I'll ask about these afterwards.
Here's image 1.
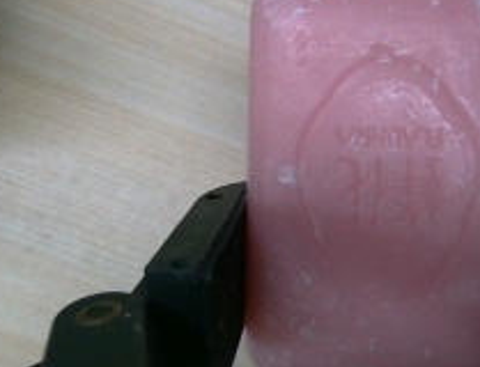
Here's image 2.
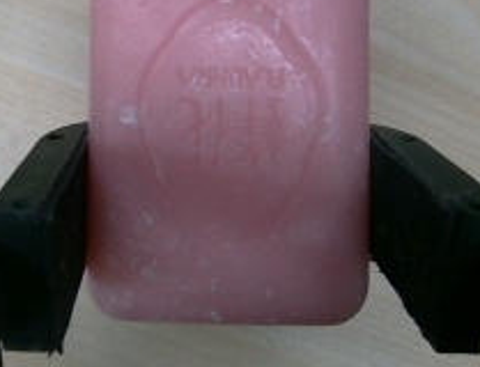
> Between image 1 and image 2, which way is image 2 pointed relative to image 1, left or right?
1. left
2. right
2.
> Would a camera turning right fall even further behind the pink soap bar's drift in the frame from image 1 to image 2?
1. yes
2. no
1.
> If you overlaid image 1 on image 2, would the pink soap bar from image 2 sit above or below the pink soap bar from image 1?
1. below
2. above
2.
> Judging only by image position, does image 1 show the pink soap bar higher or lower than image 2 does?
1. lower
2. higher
1.
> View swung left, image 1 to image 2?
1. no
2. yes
1.
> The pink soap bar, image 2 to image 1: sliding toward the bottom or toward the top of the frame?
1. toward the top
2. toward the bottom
2.
